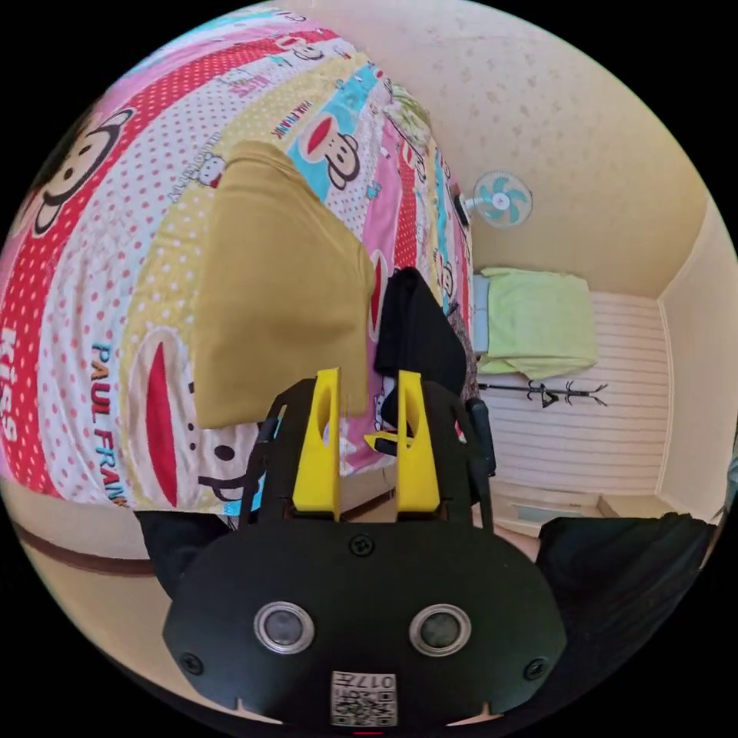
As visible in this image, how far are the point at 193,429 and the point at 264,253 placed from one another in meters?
0.20

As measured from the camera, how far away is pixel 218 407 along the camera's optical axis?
0.595 feet

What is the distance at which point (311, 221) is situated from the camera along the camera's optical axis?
24.5cm

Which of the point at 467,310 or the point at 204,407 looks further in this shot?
the point at 467,310

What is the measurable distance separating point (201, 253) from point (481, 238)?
2.02 meters

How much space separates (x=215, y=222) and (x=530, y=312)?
2.15 metres

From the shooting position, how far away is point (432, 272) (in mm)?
646

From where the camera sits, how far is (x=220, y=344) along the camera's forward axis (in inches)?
6.99

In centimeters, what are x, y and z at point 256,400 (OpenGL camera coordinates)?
(-12.6, -2.6, -21.2)

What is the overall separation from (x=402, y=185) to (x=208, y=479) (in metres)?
0.80

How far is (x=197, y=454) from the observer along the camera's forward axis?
0.17m

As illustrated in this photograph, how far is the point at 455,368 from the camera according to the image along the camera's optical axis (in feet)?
1.77

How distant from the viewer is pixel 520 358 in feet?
5.37

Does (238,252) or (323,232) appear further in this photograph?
(323,232)

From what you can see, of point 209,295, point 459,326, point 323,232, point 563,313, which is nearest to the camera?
point 209,295

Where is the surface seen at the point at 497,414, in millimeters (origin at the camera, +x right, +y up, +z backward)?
(1218, -371, -1907)

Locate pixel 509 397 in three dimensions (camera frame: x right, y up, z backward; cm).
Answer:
(131.7, -19.5, -185.9)

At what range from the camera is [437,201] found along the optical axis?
737mm

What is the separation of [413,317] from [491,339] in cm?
166.1

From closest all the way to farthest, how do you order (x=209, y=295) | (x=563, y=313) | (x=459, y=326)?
1. (x=209, y=295)
2. (x=459, y=326)
3. (x=563, y=313)

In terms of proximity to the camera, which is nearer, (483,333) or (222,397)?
(222,397)

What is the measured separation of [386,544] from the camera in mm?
47

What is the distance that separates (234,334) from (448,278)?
824 mm
